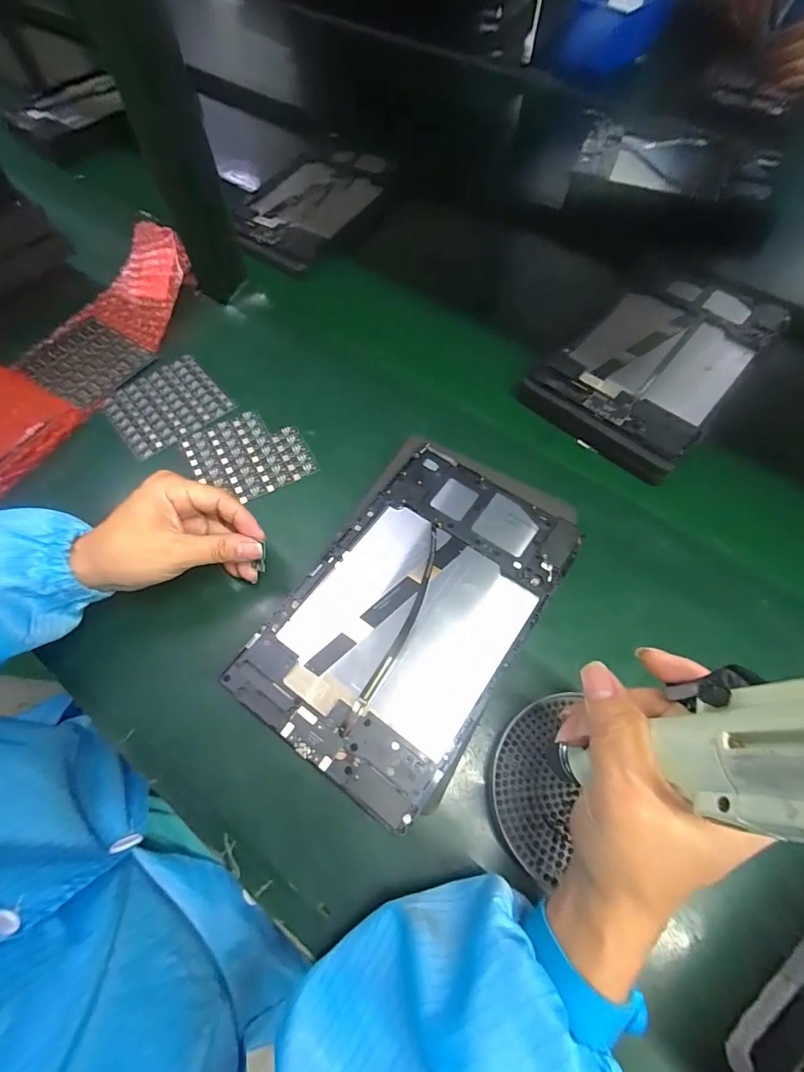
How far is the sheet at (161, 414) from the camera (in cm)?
42.4
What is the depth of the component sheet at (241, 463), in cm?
39.7
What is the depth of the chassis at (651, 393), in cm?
43.0
